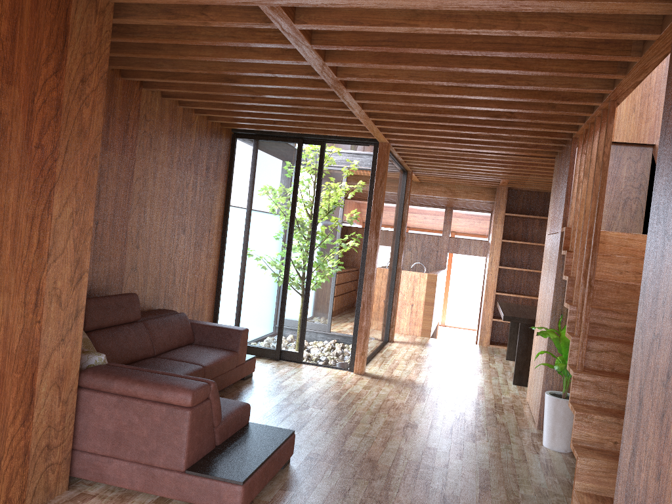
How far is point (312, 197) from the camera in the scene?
5.93 metres

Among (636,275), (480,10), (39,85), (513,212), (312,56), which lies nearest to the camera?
(39,85)

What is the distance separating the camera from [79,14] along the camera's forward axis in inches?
97.5

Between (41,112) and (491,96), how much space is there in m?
2.50

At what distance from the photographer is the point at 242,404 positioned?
338cm

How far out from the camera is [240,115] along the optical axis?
5144mm

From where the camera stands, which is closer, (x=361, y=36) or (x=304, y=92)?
(x=361, y=36)

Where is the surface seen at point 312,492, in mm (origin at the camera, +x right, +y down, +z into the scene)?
(-171, 1233, 3025)

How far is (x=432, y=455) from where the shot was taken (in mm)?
3758

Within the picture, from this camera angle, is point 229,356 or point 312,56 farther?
point 229,356

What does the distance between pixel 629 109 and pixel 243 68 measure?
4.63 meters

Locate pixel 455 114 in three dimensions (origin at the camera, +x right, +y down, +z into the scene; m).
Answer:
(0.79, -1.01, 4.19)

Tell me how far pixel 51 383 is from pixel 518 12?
2.59 metres

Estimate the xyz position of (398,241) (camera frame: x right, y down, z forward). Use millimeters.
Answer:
(696, -188, 7712)

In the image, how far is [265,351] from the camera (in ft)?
19.7

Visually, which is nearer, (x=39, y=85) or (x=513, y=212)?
(x=39, y=85)

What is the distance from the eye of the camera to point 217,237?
19.7 ft

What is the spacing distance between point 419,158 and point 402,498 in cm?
436

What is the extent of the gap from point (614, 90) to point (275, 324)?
3.90 m

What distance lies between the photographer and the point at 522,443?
13.7 feet

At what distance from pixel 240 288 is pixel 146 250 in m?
1.49

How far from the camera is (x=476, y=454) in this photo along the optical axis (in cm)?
386

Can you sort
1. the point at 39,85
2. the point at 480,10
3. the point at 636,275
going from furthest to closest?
the point at 636,275 > the point at 480,10 > the point at 39,85
